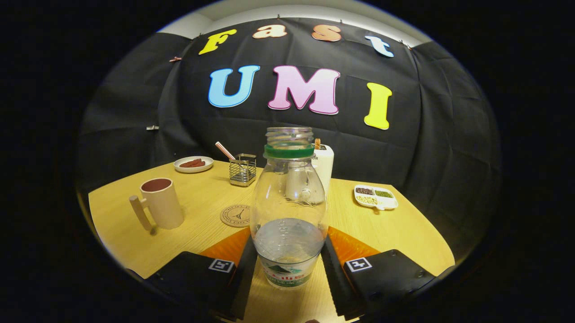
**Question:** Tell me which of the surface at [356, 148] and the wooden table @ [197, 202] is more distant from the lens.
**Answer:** surface at [356, 148]

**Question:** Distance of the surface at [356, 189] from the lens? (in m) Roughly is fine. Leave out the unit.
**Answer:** 0.46

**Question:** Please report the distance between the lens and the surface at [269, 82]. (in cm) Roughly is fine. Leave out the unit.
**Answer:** 61

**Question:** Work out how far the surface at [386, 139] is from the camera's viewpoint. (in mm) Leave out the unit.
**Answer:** 640

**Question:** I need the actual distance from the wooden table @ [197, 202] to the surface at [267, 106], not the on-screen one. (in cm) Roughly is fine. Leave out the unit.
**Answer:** 56

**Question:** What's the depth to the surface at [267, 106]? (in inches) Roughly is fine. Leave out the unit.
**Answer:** 25

